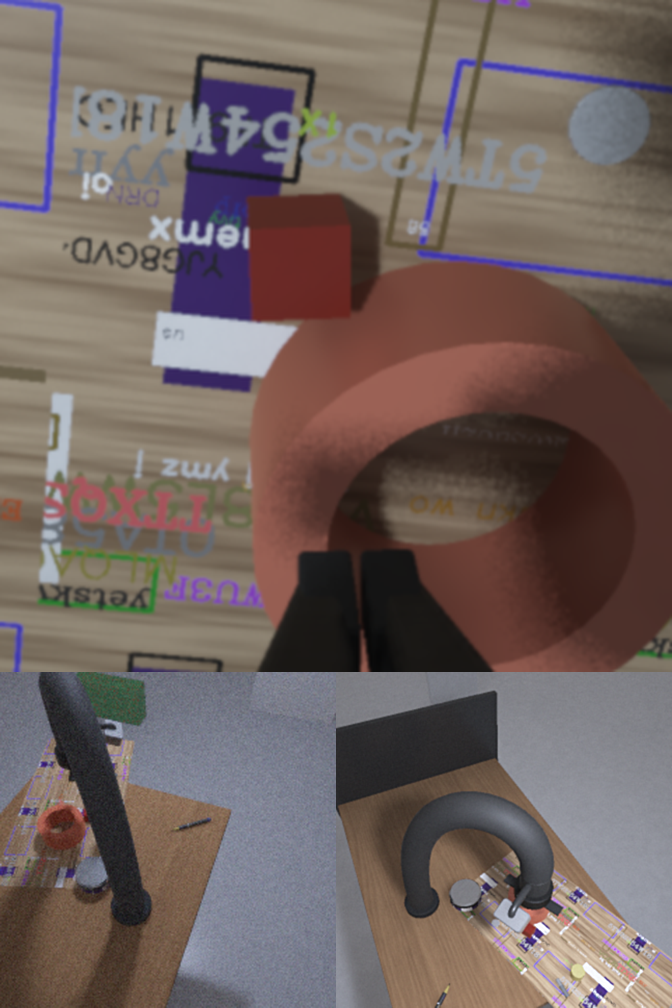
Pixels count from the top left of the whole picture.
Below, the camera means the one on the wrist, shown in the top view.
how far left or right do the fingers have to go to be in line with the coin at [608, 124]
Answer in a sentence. The off-center distance of the coin at [608, 124] from the gripper centerline is 77 millimetres right.
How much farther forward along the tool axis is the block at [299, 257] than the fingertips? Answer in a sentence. The fingertips would come level with the block at [299, 257] after a forward move of 114 millimetres.
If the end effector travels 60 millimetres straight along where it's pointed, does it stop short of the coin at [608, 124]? yes
